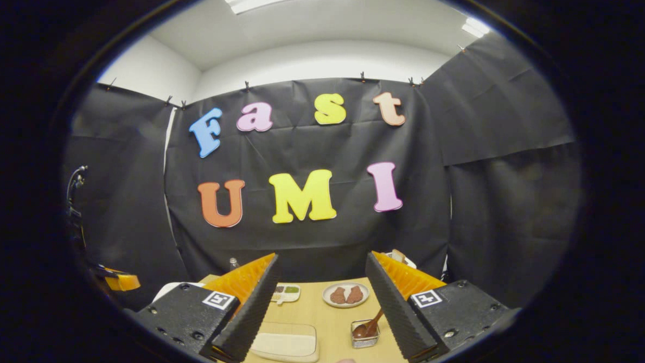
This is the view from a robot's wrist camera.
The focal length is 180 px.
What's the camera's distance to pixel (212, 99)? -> Approx. 869 millimetres.
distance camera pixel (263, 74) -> Approx. 1231 millimetres.
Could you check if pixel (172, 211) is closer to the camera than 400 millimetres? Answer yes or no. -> No.
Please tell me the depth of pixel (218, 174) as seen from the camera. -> Approx. 878 millimetres.
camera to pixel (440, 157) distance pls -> Approx. 909 millimetres.
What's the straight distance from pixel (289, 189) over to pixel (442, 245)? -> Approx. 1017 millimetres.
